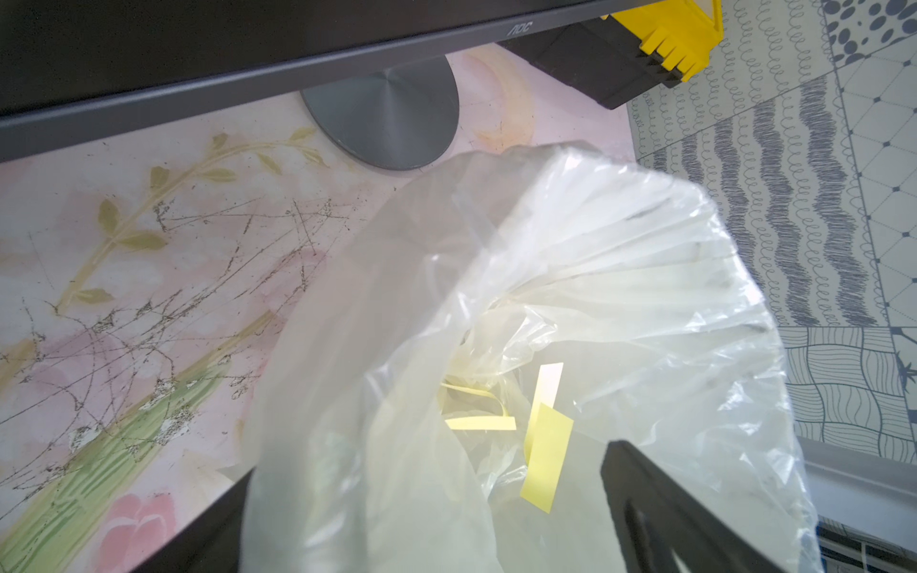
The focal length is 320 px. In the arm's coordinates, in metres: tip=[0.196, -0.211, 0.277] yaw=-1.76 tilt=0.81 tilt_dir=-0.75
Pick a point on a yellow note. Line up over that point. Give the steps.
Yellow note: at (552, 430)
Spot straight below the gripper: (325, 382)
Error right in the image ≈ 0.123 m
Error up in the image ≈ -0.021 m
Image right, in the arm's axes = (cos(yaw), sin(yaw)) = (cos(-1.76), sin(-1.76)) = (-0.188, -0.982)
Image up, in the arm's axes = (-sin(yaw), cos(yaw)) = (0.982, -0.188)
Move = error right · image right + error up · image up = 0.123 · (-0.188, -0.982) + (-0.021) · (0.982, -0.188) = (-0.044, -0.117) m
Target = tip + move = (0.196, -0.211) + (-0.044, -0.117) = (0.152, -0.328) m
Length of the move = √((-0.044)² + (-0.117)²) = 0.125 m
Lined up already (within 0.02 m)? 0.125 ≥ 0.02, so no
